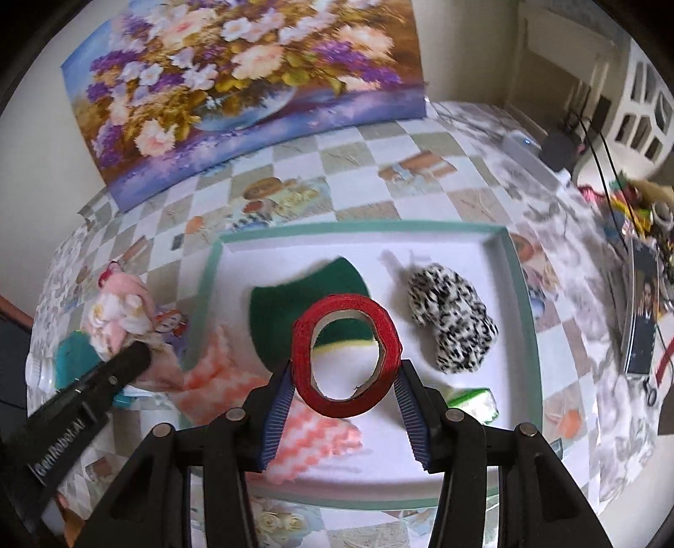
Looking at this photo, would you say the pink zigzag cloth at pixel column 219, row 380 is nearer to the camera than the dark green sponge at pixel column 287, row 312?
Yes
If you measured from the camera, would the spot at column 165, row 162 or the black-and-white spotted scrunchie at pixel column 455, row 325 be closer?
The black-and-white spotted scrunchie at pixel column 455, row 325 is nearer the lens.
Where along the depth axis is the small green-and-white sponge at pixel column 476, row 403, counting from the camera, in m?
Approximately 0.153 m.
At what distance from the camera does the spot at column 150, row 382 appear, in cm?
Looks like 13.0 cm.
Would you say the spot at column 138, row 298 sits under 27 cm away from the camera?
Yes
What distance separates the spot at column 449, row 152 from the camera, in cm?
Its depth is about 29.3 cm.
